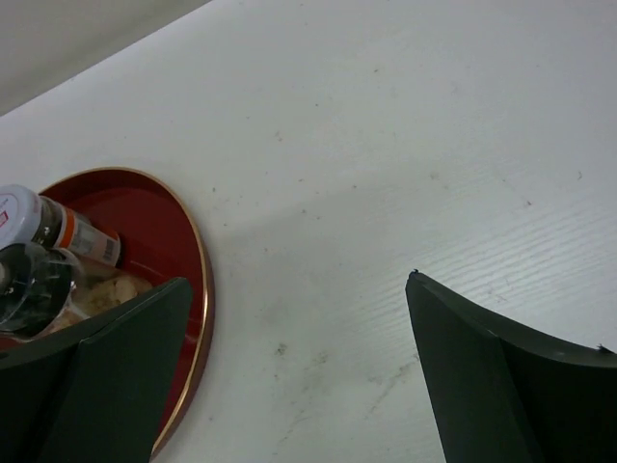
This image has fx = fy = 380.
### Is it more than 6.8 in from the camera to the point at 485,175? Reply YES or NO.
YES

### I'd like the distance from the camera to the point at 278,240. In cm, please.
~30.9 cm

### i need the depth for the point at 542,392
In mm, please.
~60 mm

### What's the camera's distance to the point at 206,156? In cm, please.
~36.7 cm

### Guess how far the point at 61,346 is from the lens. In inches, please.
~3.2 in

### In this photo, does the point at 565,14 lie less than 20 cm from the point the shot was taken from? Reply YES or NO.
NO

